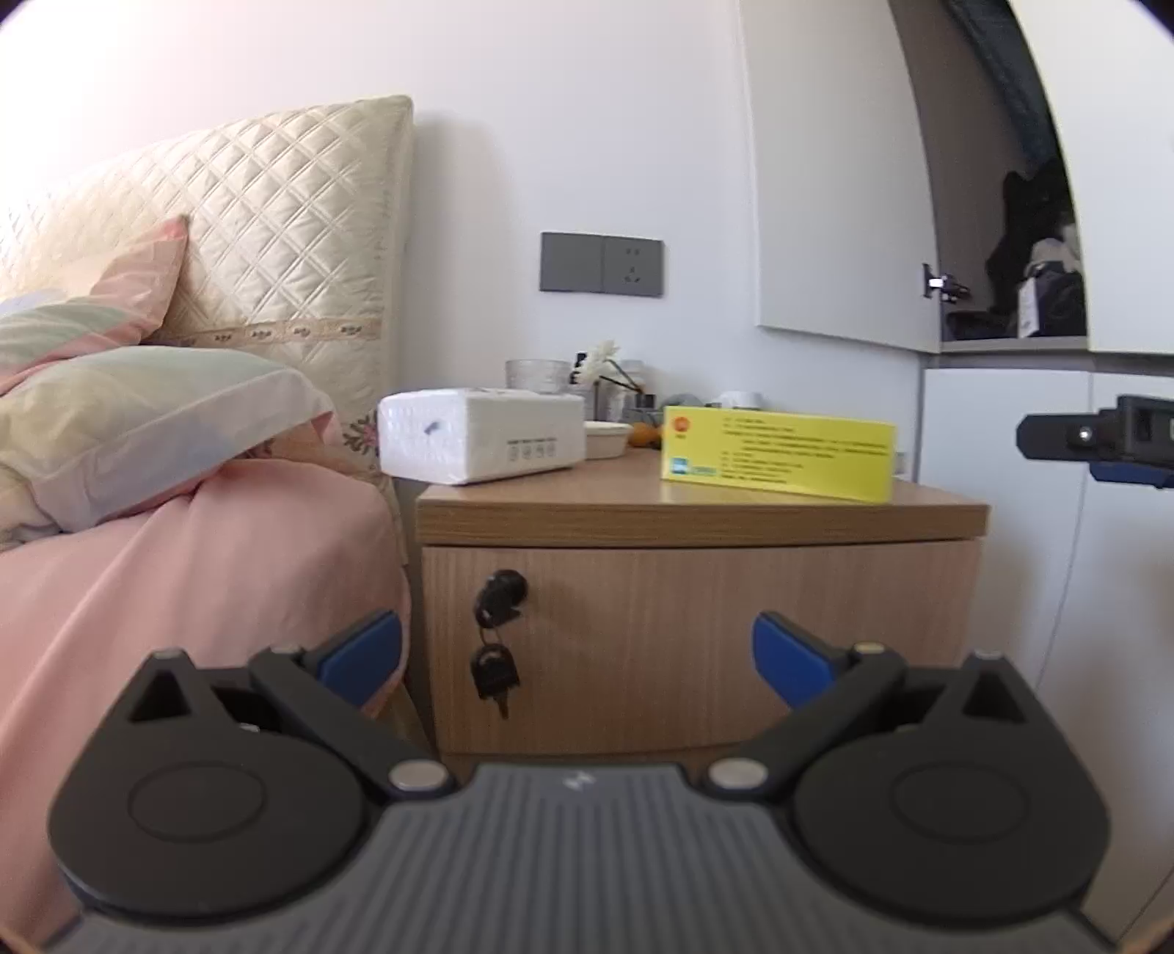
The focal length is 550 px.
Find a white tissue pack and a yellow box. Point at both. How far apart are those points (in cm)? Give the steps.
White tissue pack: pixel (454, 435), depth: about 31.8 cm
Yellow box: pixel (711, 445), depth: about 35.9 cm
Gap in the image plane: about 16.3 cm
Depth gap = 35.9 - 31.8 = 4.1 cm
Total distance = sqrt(gap in the image plane^2 + depth gap^2) = sqrt(16.3^2 + 4.1^2) = 16.8 cm
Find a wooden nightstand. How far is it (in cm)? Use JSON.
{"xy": [650, 577], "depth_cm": 30.5}
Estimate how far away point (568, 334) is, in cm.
71.0
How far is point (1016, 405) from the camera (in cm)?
55.7
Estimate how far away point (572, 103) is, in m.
0.648
